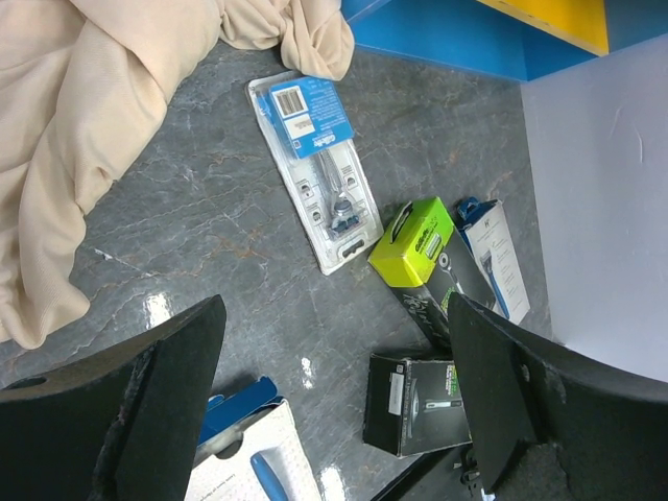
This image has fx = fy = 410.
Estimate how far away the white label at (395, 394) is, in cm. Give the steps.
Real size ≈ 4.1 cm
Edge pixels: (394, 414), (397, 374)
Size in pixels = √((397 − 394)² + (414 − 374)²) = 40 px
Distance = focal length × real size / size in pixels = 410 × 4.1 / 40 = 42.0 cm
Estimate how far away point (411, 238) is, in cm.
43.7
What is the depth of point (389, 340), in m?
0.48
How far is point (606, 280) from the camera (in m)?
0.74
